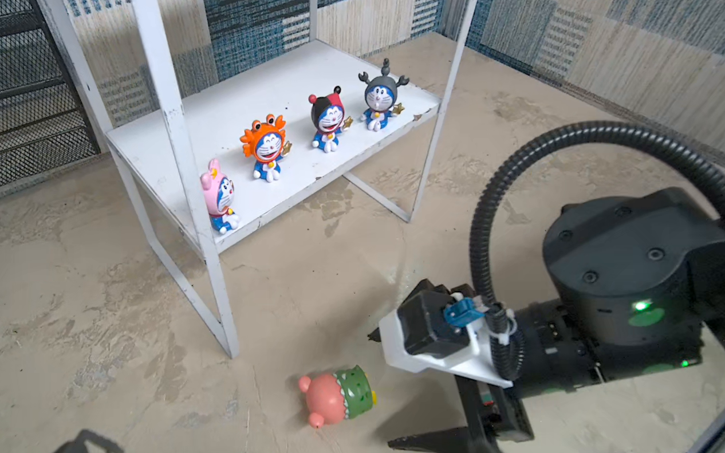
Q: Which of the small figures at <266, 147> and the shelf at <289, 87> is the camera farther from? Reply in plain English.
A: Looks like the shelf.
Q: Give the depth of the point at <406, 395> relative to the camera. Answer in m. Reply in plain English.
A: About 0.387 metres from the camera.
Q: Report the depth value at the point at <98, 35>. Answer in m. Reply in plain English.
A: I'd say 0.513 metres.
Q: What is the depth value of the point at <724, 240>? Answer in m. Reply in plain English.
A: Approximately 0.208 metres.
Q: Estimate how far the shelf at <289, 87> lies from the small figures at <266, 147> in the physical scene. Answer in m. Reply in plain English.
A: I get 0.154 metres.
Q: Depth to the point at <194, 432>, please. Answer in m. Reply in plain English.
A: The camera is 0.333 metres from the point at <194, 432>.
Q: Going by depth from the camera, is the point at <169, 113> the nearer one relative to the point at <6, 169>? (Y/N)
A: Y
Q: Quick one: depth of the point at <470, 304>? Answer in m. Reply in plain English.
A: 0.231 metres from the camera.
